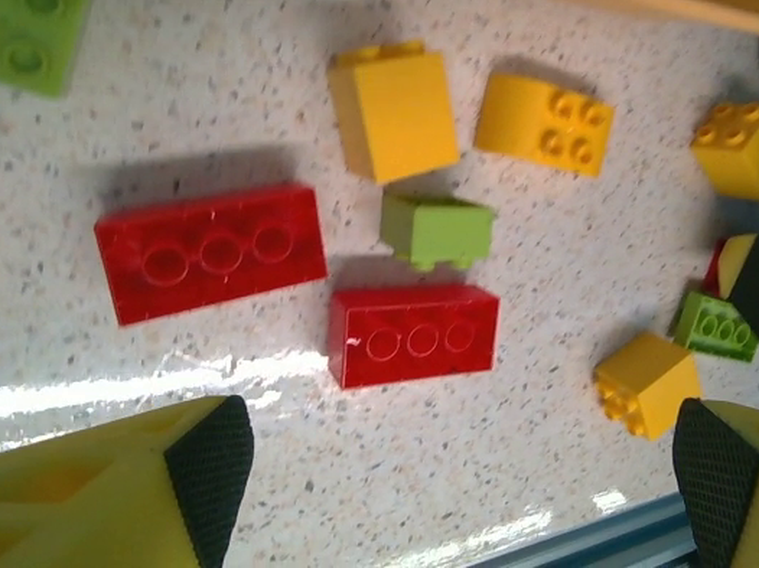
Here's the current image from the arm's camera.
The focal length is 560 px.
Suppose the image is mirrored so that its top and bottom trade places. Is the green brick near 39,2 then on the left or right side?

left

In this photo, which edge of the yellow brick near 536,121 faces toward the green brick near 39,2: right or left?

left

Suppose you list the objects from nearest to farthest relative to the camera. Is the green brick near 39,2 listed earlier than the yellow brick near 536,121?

yes

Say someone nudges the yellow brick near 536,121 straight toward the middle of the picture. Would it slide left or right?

left

